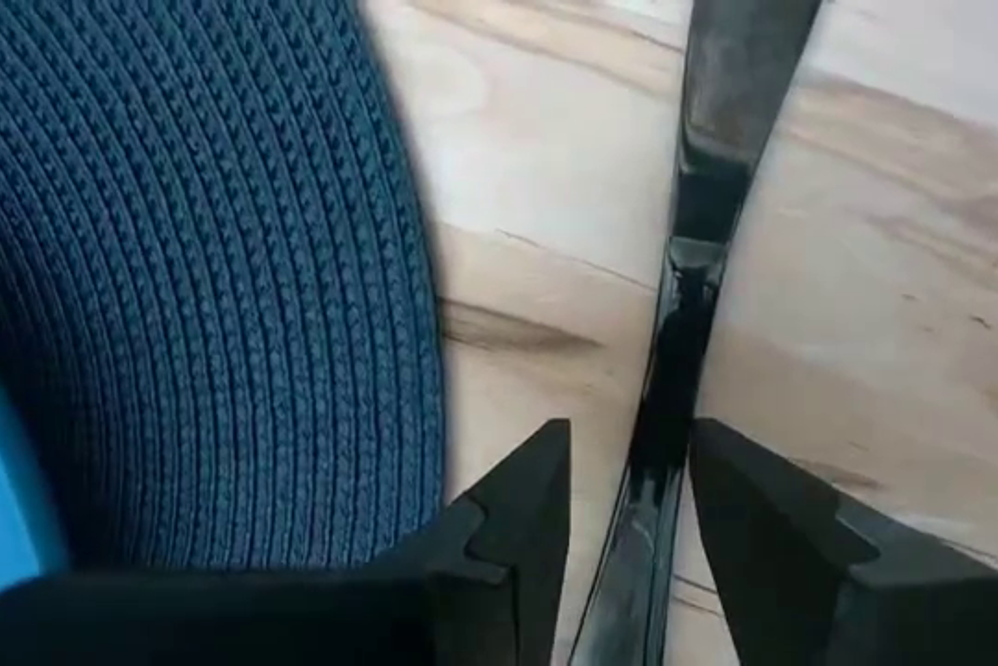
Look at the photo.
Measured along the approach axis, the fingertips are short of the dark metal spoon by 14 mm.
The dark metal spoon is positioned to the gripper's right.
